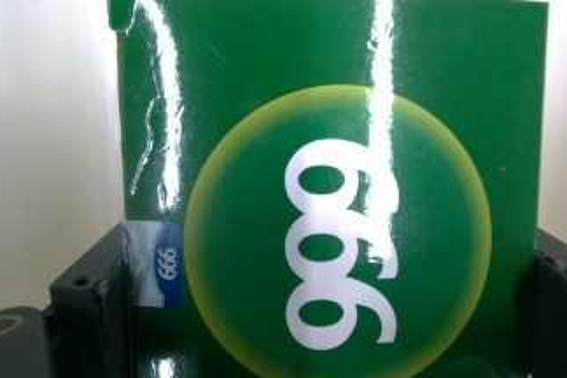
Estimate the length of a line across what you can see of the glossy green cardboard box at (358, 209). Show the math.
Real size ≈ 7.7 cm
Opposite edges: (127, 208), (535, 210)
Size in pixels = √((535 − 127)² + (210 − 208)²) = 408 px
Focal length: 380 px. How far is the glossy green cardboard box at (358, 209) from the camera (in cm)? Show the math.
Depth = focal length × real size / size in pixels = 380 × 7.7 / 408 = 7.2 cm
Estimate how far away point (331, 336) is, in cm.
7.3
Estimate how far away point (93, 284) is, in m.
0.07
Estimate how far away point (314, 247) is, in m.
0.07
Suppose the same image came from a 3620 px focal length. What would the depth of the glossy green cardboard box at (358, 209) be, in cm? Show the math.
Depth = focal length × real size / size in pixels = 3620 × 7.7 / 408 = 68.3 cm
